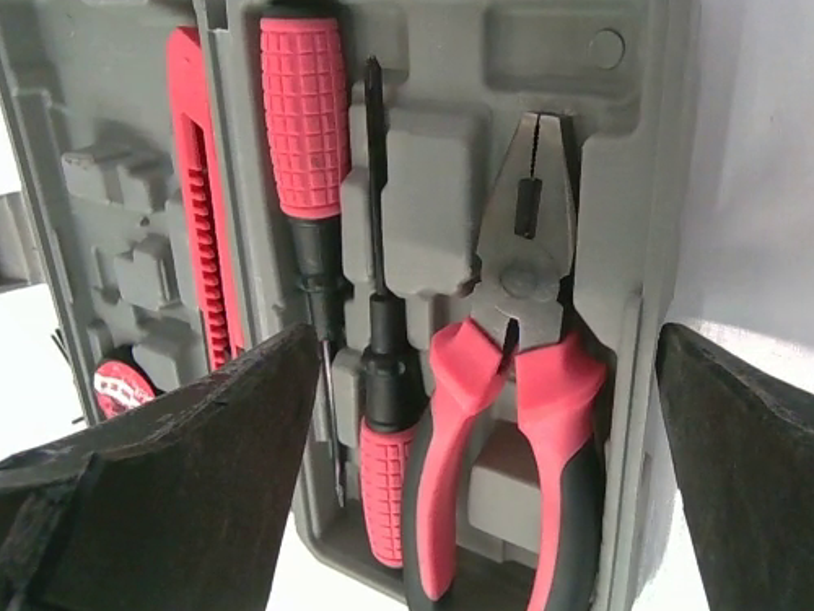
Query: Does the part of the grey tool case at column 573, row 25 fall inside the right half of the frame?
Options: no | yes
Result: yes
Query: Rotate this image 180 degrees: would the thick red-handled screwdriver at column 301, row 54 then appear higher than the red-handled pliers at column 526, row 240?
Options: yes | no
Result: no
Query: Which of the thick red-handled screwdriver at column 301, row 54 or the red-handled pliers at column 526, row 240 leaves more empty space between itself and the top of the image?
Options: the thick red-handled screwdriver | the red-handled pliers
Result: the red-handled pliers
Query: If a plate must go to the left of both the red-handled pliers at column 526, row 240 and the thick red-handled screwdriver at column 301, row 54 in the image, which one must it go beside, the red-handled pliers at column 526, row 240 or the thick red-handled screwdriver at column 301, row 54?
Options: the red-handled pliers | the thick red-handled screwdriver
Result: the thick red-handled screwdriver
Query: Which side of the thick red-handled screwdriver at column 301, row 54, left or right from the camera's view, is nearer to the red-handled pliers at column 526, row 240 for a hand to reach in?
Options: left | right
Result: right
